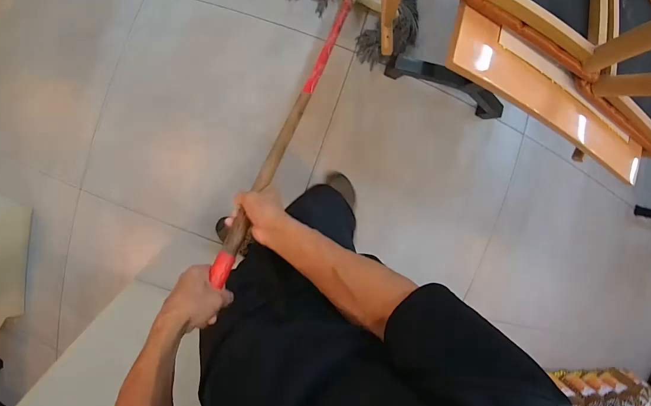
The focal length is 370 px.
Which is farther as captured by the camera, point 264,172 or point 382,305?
point 264,172

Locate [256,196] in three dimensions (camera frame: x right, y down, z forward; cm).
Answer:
(-10.0, -0.9, 52.6)

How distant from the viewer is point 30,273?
1157mm

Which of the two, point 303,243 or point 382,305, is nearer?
point 382,305

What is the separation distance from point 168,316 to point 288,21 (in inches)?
42.62

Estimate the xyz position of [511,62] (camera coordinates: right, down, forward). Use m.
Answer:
(0.333, -0.236, 0.544)

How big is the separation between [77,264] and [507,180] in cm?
177.0

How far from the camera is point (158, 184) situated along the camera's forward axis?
1.211 m

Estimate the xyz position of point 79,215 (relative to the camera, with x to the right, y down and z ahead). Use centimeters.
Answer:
(-93.1, 6.0, 116.3)

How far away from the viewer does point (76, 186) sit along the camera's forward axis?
3.729 ft

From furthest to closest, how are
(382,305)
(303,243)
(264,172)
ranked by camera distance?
(264,172)
(303,243)
(382,305)

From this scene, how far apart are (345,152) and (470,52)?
2.507 feet

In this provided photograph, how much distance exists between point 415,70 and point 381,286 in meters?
0.911

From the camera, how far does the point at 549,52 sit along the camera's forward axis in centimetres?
49.8

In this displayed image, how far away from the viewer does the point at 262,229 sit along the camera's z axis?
0.513 metres

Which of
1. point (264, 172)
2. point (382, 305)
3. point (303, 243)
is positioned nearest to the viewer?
point (382, 305)

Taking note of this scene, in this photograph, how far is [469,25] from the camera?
52.2 cm

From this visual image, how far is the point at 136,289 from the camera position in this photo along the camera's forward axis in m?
1.218

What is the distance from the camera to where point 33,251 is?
3.776ft

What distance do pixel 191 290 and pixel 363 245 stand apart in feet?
3.070

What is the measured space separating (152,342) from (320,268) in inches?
9.06

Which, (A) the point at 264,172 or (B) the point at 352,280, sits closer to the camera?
(B) the point at 352,280

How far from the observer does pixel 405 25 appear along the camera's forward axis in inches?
46.20
